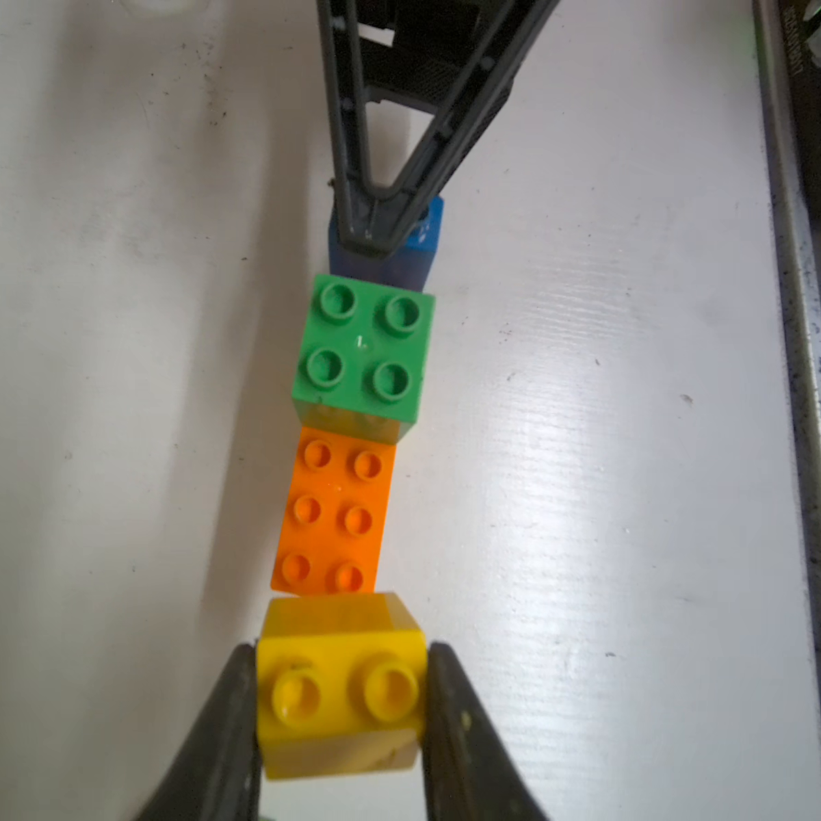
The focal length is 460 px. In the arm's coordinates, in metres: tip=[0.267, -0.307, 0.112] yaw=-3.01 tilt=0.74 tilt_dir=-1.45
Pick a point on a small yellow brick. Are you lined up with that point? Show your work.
Small yellow brick: at (343, 648)
Spot straight below the gripper: (344, 668)
Error right in the image: about 0.000 m
Error up in the image: about 0.005 m
Image right, in the arm's axes = (cos(yaw), sin(yaw)) = (cos(-3.01), sin(-3.01)) = (-0.991, -0.131)
Image up, in the arm's axes = (-sin(yaw), cos(yaw)) = (0.131, -0.991)
Move = error right * image right + error up * image up = 0.000 * (-0.991, -0.131) + 0.005 * (0.131, -0.991) = (0.001, -0.005) m
New position = tip + move = (0.267, -0.307) + (0.001, -0.005) = (0.268, -0.312) m
Length of the move = sqrt(0.001^2 + (-0.005)^2) = 0.005 m
Lined up (within 0.02 m)? 0.005 < 0.02, so yes
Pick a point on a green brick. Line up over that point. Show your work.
Green brick: at (356, 391)
Spot straight below the gripper: (344, 668)
Error right in the image: about 0.003 m
Error up in the image: about 0.056 m
Image right, in the arm's axes = (cos(yaw), sin(yaw)) = (cos(-3.01), sin(-3.01)) = (-0.991, -0.131)
Image up, in the arm's axes = (-sin(yaw), cos(yaw)) = (0.131, -0.991)
Move = error right * image right + error up * image up = 0.003 * (-0.991, -0.131) + 0.056 * (0.131, -0.991) = (0.004, -0.056) m
New position = tip + move = (0.267, -0.307) + (0.004, -0.056) = (0.271, -0.363) m
Length of the move = sqrt(0.004^2 + (-0.056)^2) = 0.056 m
Lined up already (within 0.02 m)? 0.056 >= 0.02, so no
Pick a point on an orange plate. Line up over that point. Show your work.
Orange plate: at (334, 520)
Spot straight below the gripper: (344, 668)
Error right in the image: about -0.002 m
Error up in the image: about 0.030 m
Image right, in the arm's axes = (cos(yaw), sin(yaw)) = (cos(-3.01), sin(-3.01)) = (-0.991, -0.131)
Image up, in the arm's axes = (-sin(yaw), cos(yaw)) = (0.131, -0.991)
Move = error right * image right + error up * image up = -0.002 * (-0.991, -0.131) + 0.030 * (0.131, -0.991) = (0.006, -0.029) m
New position = tip + move = (0.267, -0.307) + (0.006, -0.029) = (0.273, -0.336) m
Length of the move = sqrt(0.006^2 + (-0.029)^2) = 0.030 m
Lined up already (within 0.02 m)? 0.030 >= 0.02, so no
